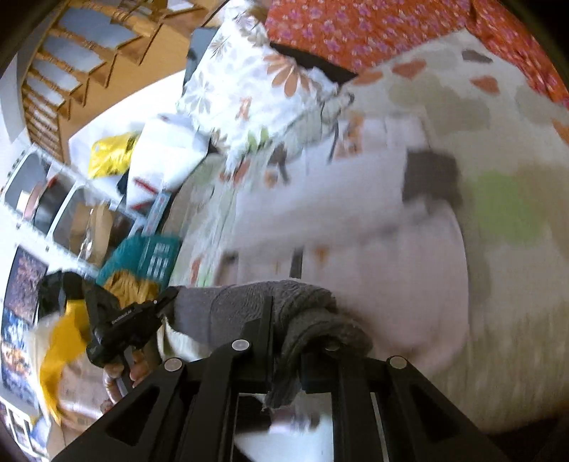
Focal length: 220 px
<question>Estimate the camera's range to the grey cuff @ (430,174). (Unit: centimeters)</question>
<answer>Around 20.7 centimetres.</answer>
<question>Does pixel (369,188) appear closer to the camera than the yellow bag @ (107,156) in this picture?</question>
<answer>Yep.</answer>
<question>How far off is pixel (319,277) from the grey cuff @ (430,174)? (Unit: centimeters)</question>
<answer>I'd say 18.9 centimetres.</answer>
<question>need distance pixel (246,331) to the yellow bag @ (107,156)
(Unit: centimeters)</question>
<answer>107.6 centimetres or so.</answer>
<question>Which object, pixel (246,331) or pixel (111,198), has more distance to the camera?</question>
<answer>Pixel (111,198), by depth.</answer>
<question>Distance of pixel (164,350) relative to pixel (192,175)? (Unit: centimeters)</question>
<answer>Around 71.3 centimetres, point to point.</answer>
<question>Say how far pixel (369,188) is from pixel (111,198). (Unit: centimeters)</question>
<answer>Just about 128.3 centimetres.</answer>
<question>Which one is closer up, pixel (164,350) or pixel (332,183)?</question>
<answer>The nearer one is pixel (332,183).</answer>
